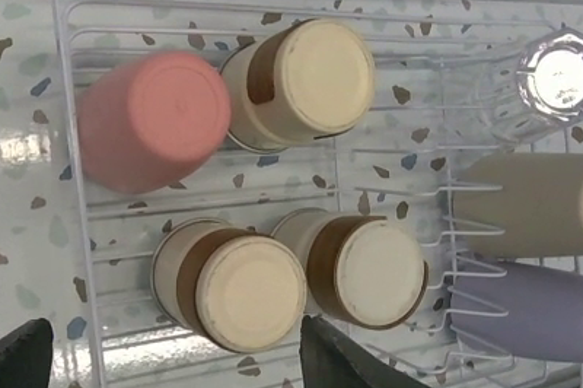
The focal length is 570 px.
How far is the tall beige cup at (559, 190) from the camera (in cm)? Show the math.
Actual size ≈ 6.7 cm
Endpoints: (559, 153), (559, 255)
Size in pixels = 255 − 153 = 102 px
Depth = focal length × actual size / size in pixels = 570 × 6.7 / 102 = 37.4 cm
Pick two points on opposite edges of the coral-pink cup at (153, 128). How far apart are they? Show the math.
Actual size ≈ 6.5 cm
Endpoints: (132, 63), (172, 183)
Size in pixels = √((172 − 132)² + (183 − 63)²) = 126 px
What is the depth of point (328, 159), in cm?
45.3
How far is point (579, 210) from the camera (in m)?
0.34
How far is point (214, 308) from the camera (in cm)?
30.1
